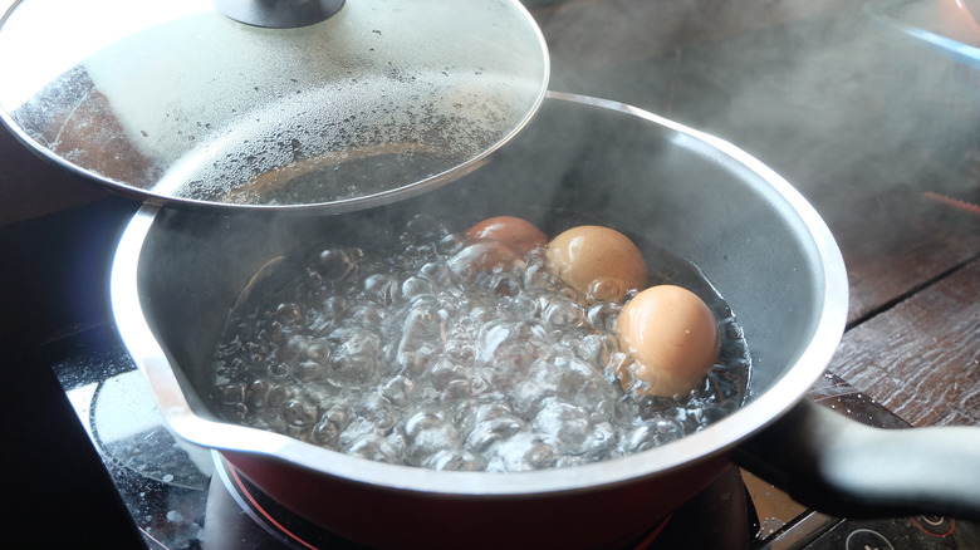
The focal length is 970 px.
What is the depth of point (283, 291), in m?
0.511
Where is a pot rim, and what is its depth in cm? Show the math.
Pixel: (533, 479)
Edge pixels: (156, 398), (834, 348)
Size in the image = √((834 - 156)² + (398 - 348)²) = 680 px
Physical size ≈ 23.7 cm
Distance = focal length · physical size / size in the image = 970 · 23.7 / 680 = 33.8 cm
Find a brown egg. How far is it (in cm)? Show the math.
Pixel: (667, 340)
Edge pixels: (662, 394), (672, 285)
Size in the image = √((672 - 662)² + (394 - 285)²) = 109 px
Physical size ≈ 5.1 cm
Distance = focal length · physical size / size in the image = 970 · 5.1 / 109 = 45.4 cm
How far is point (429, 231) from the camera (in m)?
0.546
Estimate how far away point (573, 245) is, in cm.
50.7
